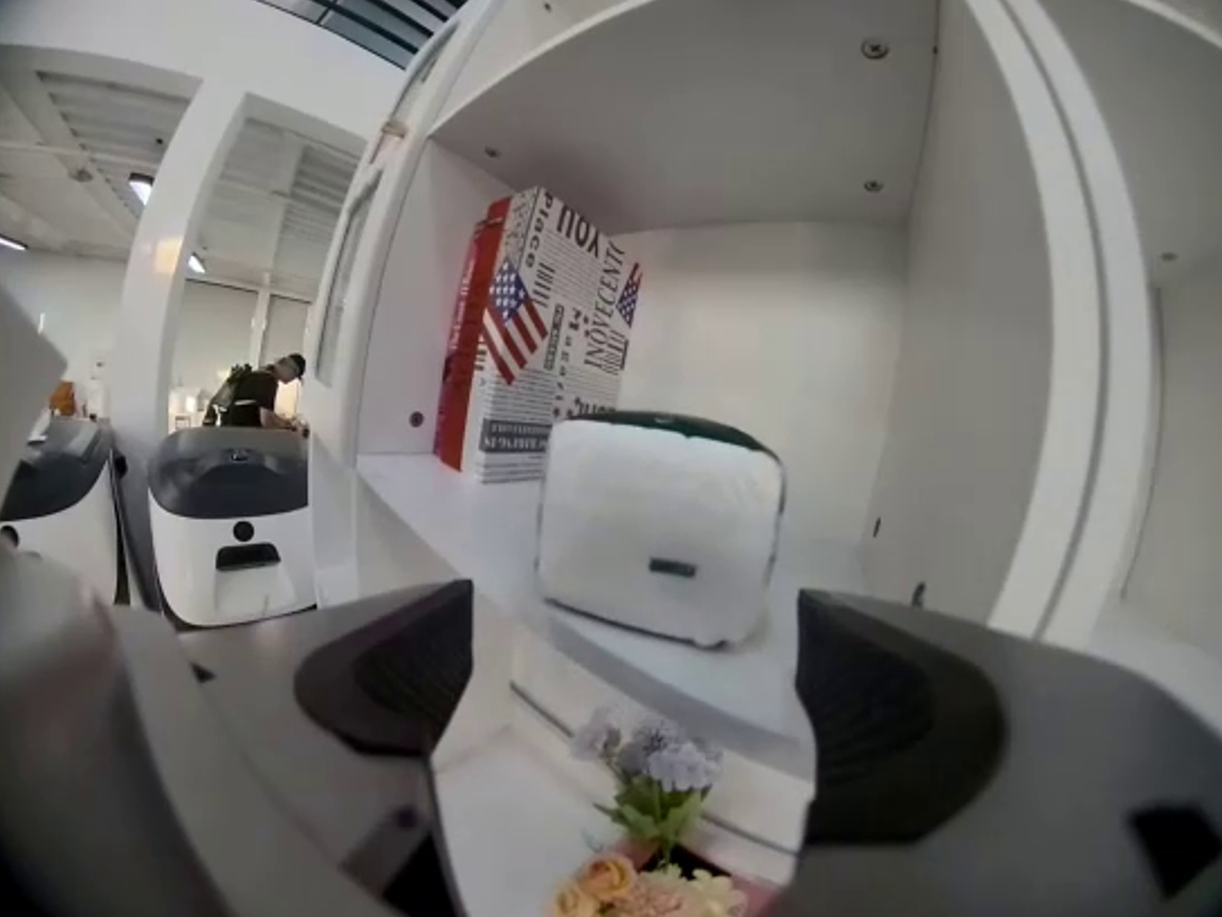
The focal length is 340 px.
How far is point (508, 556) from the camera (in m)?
0.168
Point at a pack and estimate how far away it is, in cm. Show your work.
Location: (663, 524)
Opposite edges: (541, 501), (775, 548)
Apparent span = sqrt((775 - 541)^2 + (548 - 501)^2) = 239 px
Real span: about 8.6 cm
Depth = focal length * real span / apparent span = 340 * 8.6 / 239 = 12.2 cm
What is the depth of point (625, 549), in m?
0.118
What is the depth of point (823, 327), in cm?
28.6
